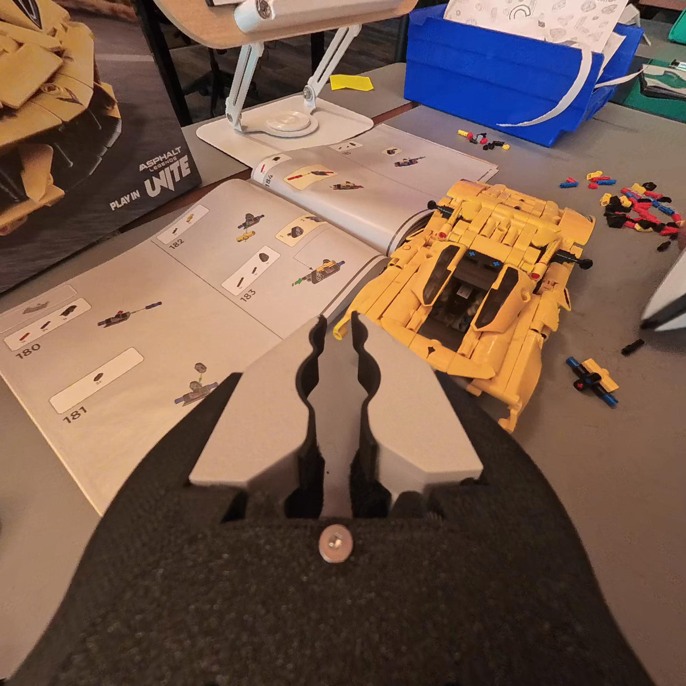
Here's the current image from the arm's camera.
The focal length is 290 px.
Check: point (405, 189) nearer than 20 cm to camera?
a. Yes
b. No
b
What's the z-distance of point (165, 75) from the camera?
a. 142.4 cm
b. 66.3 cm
a
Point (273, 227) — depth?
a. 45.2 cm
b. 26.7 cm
b
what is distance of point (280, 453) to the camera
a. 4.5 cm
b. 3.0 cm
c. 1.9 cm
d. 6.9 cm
d
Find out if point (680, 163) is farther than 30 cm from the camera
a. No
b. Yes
b
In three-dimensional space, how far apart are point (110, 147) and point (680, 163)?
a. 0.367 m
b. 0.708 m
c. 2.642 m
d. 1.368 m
b
